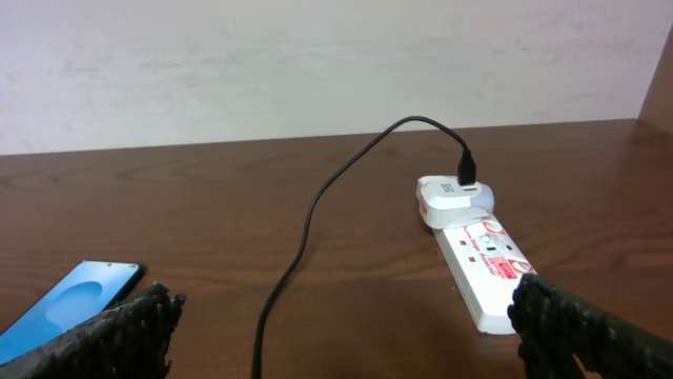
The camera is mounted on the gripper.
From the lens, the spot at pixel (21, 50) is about 535 mm away.
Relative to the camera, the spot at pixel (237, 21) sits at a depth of 521 mm.
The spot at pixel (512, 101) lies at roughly 596 mm from the camera.
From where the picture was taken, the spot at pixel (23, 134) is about 606 mm away.
